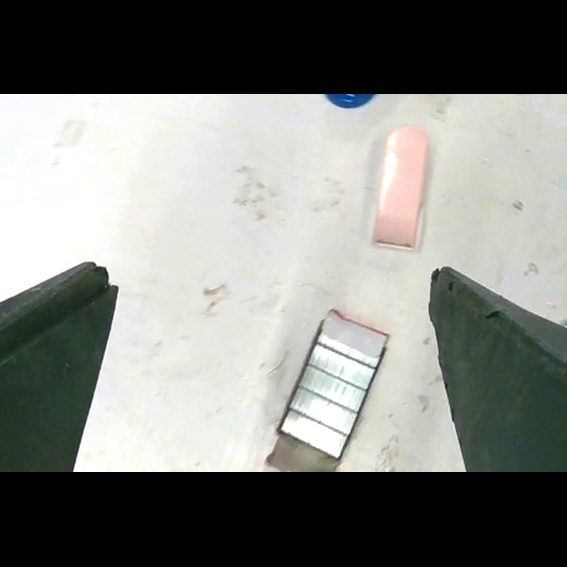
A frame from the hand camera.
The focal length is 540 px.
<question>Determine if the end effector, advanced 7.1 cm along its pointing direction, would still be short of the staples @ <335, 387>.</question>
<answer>No</answer>
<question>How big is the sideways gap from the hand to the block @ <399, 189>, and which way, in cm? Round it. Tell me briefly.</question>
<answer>About 7 cm right.</answer>
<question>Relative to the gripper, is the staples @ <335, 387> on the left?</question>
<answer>No</answer>
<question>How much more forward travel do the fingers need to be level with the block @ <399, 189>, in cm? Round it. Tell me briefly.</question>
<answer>The block @ <399, 189>: 13 cm.</answer>
